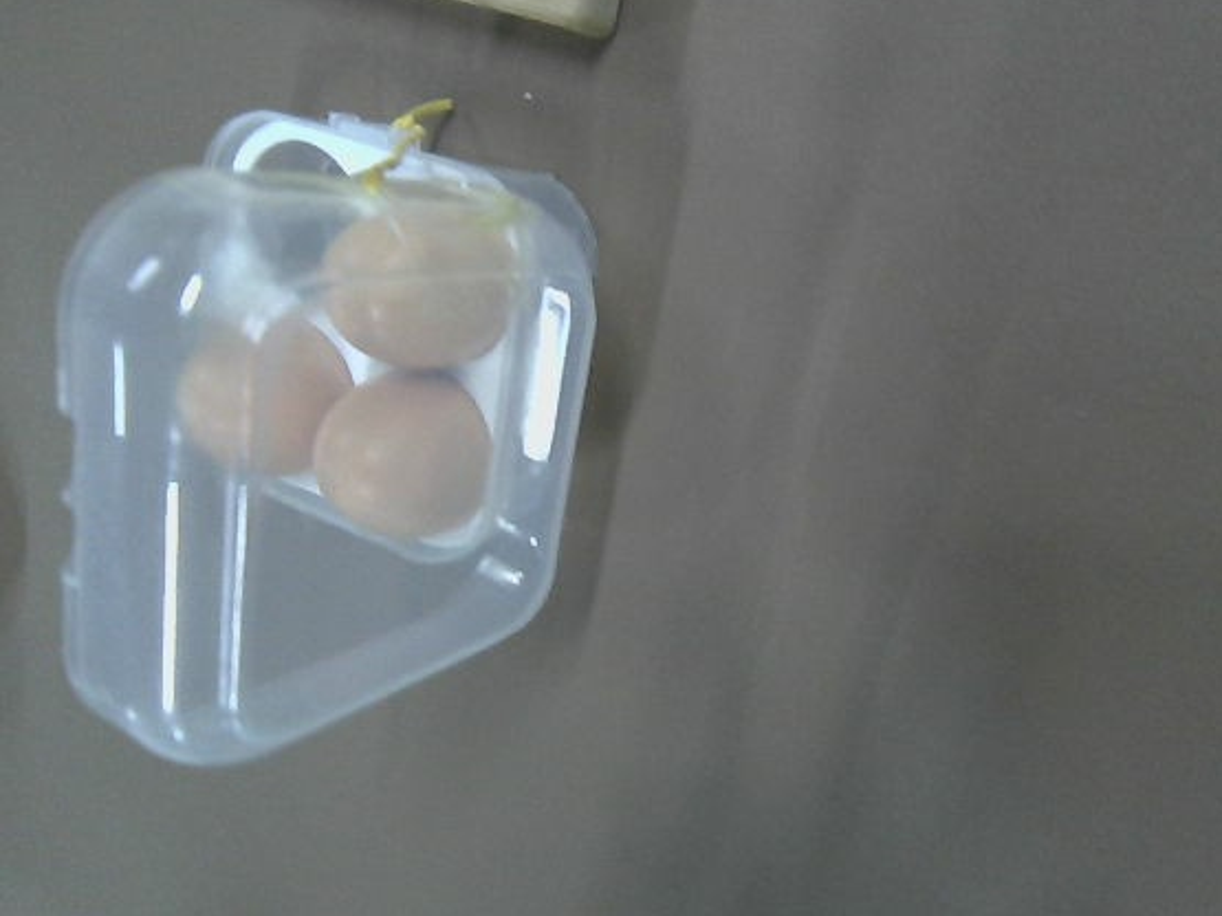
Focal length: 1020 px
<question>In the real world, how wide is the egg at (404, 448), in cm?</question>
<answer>About 4.4cm across.</answer>
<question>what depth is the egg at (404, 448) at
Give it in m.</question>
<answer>0.240m, roughly.</answer>
